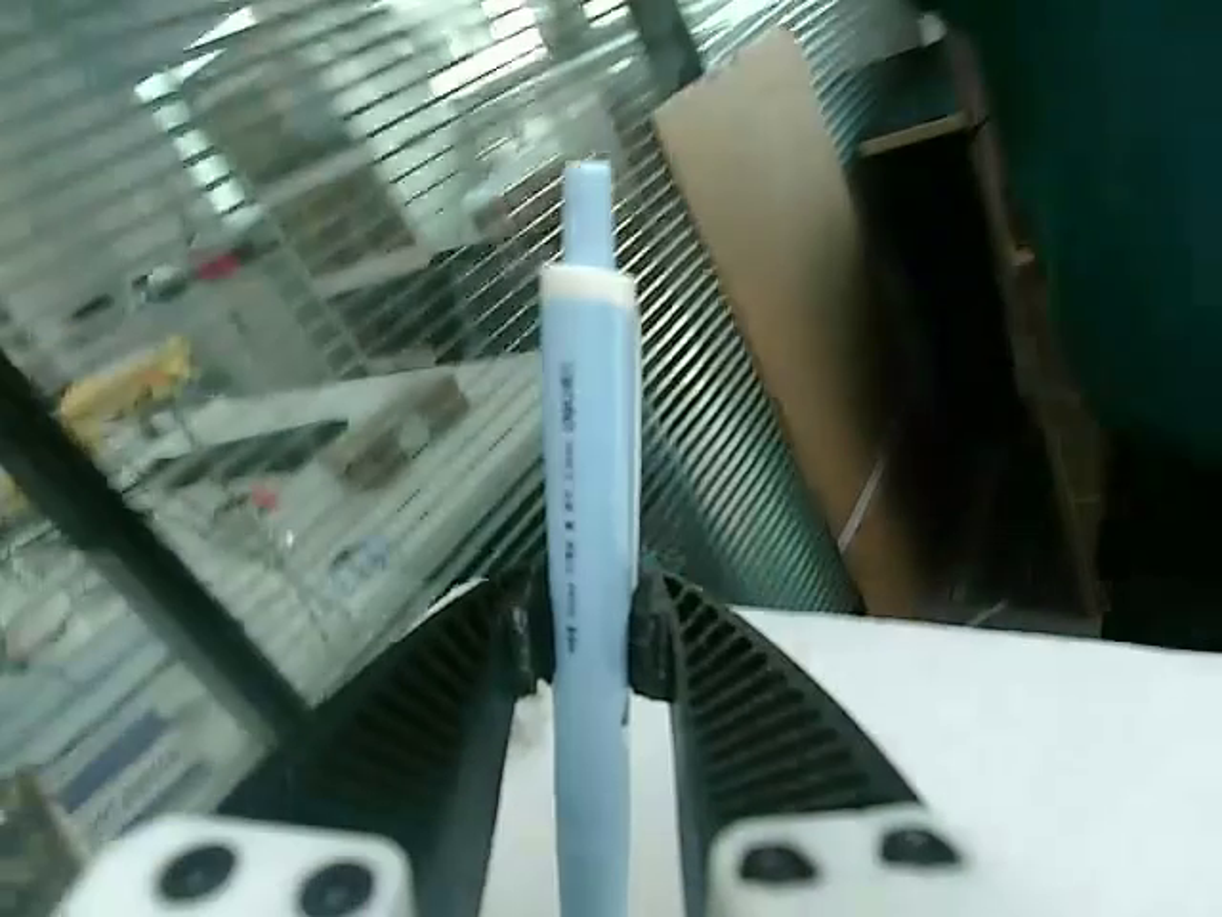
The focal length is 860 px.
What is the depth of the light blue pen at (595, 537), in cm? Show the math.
True span ≈ 1.4 cm
Opposite edges: (548, 539), (638, 536)
Span in pixels = √((638 − 548)² + (539 − 536)²) = 90 px
Depth = focal length × true span / span in pixels = 860 × 1.4 / 90 = 13.4 cm
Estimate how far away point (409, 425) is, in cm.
85.6
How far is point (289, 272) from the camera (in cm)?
77.2
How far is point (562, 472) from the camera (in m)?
0.128
